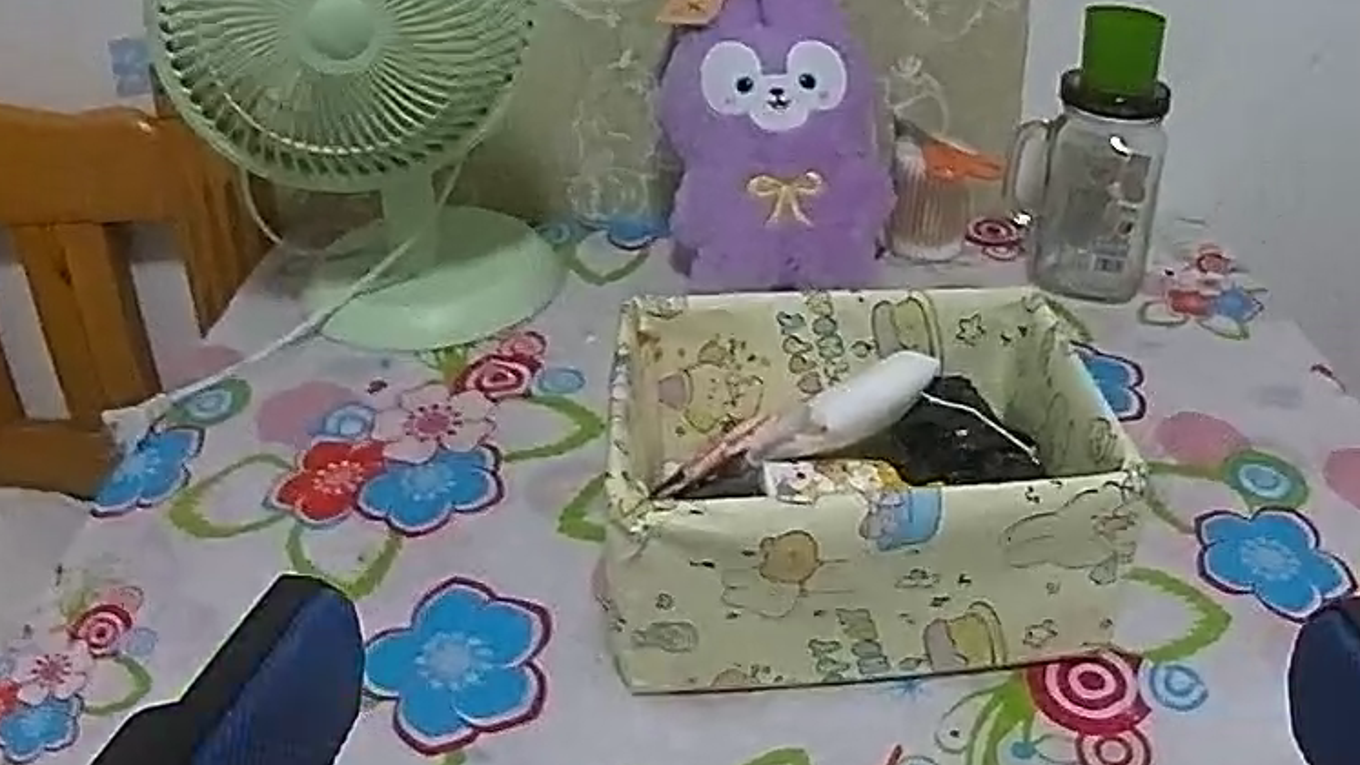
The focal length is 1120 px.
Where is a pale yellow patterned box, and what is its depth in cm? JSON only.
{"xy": [872, 561], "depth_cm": 38.9}
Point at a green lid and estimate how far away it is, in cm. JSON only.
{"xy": [1124, 48], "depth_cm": 66.9}
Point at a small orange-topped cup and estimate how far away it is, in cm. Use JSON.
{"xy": [931, 206], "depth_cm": 76.1}
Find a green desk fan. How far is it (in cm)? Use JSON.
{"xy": [345, 70], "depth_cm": 52.3}
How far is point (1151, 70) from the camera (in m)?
0.68
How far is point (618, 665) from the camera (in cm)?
43.2
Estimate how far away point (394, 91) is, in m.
0.54
